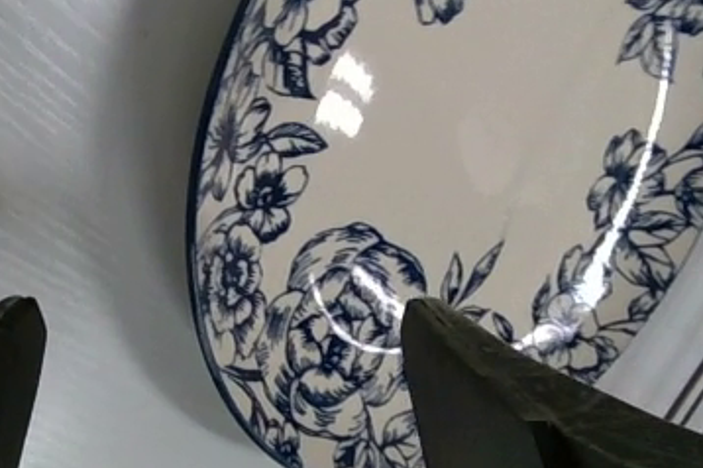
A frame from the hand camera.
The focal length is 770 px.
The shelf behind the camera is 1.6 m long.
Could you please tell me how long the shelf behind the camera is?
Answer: The shelf behind the camera is 1.6 m long.
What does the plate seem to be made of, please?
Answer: It seems to be made of glazed ceramic.
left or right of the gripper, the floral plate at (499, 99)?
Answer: right
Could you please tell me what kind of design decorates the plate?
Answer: The plate is decorated with dark blue flowers and leaves.
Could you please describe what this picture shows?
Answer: A glossy cream plate with dark blue floral decoration rests on a pale surface, with dark gripper fingers visible at the edges of the view.
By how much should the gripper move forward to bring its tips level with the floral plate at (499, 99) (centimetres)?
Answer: 8.7
